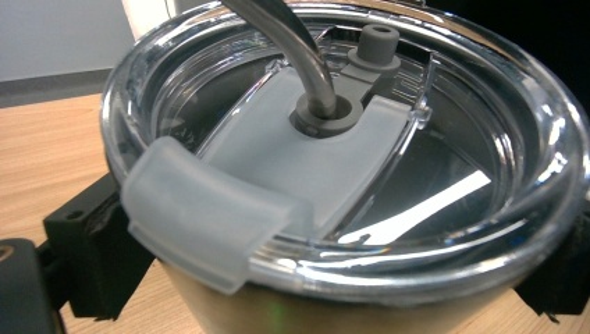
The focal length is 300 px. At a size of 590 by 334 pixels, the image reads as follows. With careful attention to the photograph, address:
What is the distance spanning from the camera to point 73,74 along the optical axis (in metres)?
1.529

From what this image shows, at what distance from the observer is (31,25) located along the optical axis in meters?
1.321

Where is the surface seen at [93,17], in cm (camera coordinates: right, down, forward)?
(-94.5, -70.4, 140.6)

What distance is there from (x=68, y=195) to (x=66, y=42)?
1.547 m

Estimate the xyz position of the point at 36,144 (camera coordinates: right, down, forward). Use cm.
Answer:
(-28.9, -2.6, 33.5)

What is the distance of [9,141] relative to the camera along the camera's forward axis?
0.334m

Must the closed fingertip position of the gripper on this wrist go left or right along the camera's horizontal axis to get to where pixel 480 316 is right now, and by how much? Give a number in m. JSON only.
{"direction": "right", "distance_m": 0.138}

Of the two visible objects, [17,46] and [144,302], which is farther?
[17,46]

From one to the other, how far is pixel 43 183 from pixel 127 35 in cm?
152.9

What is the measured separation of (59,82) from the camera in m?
1.500

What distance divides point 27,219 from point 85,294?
0.904ft

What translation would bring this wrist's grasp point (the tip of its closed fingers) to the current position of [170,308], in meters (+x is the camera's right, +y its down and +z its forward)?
(-0.102, 0.097, 0.110)

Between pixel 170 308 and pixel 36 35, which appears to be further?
pixel 36 35

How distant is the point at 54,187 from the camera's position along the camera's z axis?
294 mm

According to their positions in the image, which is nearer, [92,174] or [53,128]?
[92,174]

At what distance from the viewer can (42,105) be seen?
388 mm

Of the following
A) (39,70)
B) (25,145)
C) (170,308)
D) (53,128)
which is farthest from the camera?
(39,70)

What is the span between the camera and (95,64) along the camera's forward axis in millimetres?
1534

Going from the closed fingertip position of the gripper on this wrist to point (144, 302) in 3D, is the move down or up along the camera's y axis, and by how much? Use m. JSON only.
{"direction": "down", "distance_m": 0.094}

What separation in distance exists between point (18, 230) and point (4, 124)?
0.573 feet

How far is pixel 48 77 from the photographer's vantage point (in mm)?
1476

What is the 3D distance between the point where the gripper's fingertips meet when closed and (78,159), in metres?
0.320

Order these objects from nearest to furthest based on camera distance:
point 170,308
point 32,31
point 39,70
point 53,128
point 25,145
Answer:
point 170,308
point 25,145
point 53,128
point 32,31
point 39,70

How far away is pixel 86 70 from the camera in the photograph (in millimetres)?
1531

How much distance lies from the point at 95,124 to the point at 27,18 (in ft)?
4.706

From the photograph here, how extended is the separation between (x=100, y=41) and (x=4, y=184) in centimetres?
150.6

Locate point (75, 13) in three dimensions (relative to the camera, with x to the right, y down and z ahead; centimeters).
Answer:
(-99.9, -70.2, 136.4)
